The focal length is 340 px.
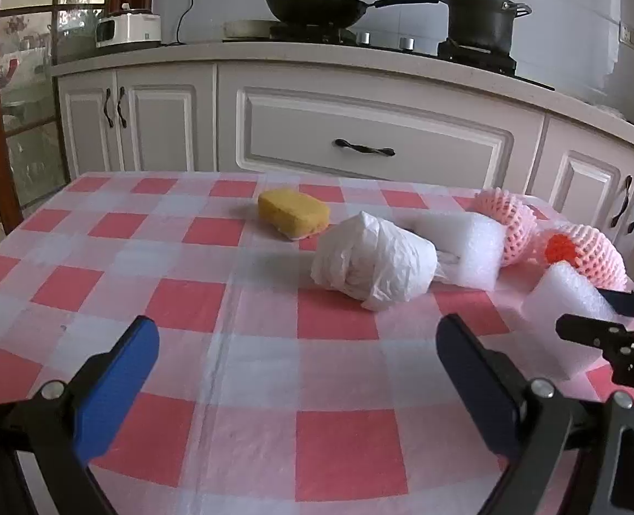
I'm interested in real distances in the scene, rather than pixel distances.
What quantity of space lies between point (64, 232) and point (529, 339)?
18.66 inches

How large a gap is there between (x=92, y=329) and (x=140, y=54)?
2.733ft

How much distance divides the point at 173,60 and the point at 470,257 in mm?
805

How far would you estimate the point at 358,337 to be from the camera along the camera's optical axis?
234 mm

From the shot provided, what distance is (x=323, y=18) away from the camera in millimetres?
743

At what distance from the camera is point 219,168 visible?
830 millimetres

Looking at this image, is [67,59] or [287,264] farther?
[67,59]

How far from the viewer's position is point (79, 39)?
3.259ft

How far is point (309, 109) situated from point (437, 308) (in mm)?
561

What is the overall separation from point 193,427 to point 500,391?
0.511 ft

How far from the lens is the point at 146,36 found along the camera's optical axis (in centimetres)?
97.9

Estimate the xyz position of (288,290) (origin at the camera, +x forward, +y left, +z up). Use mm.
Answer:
(270, 23, -27)

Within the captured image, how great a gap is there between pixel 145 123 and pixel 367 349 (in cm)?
91.6

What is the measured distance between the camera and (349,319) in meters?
0.248

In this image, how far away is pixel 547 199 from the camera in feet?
1.988

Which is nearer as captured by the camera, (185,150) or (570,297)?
(570,297)

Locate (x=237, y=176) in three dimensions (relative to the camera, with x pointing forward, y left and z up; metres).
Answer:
(0.464, 0.113, 0.115)

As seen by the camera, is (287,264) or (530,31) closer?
(287,264)

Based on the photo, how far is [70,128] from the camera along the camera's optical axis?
0.936m

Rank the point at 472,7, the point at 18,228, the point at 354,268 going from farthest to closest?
the point at 472,7
the point at 18,228
the point at 354,268

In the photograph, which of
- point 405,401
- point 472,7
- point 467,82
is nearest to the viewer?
point 405,401

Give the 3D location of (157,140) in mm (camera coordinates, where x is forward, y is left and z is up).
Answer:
(846, 455, 328)

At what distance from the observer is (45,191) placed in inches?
44.38
